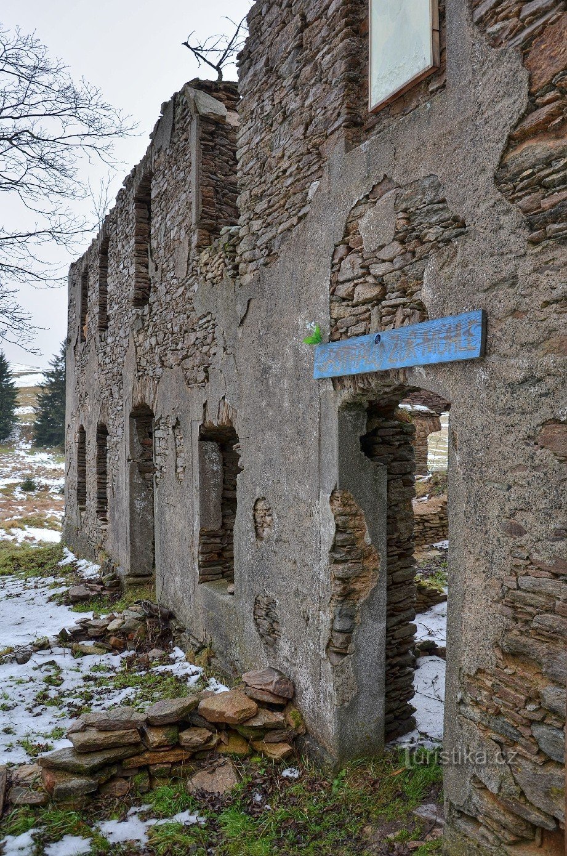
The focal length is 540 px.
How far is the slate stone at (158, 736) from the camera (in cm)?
385.9
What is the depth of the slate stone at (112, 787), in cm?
361.7
